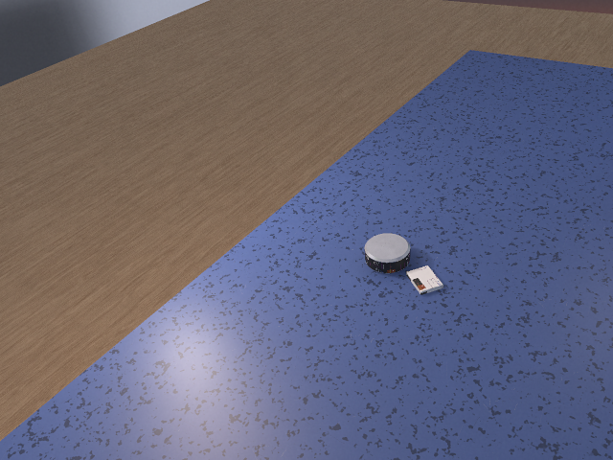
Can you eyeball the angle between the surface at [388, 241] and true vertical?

90 deg

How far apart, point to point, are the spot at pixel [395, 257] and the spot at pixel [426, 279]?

6.8 centimeters

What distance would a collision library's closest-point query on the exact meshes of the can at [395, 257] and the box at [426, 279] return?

1.3 centimeters

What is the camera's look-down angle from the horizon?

37 deg

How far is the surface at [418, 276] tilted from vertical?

89 deg

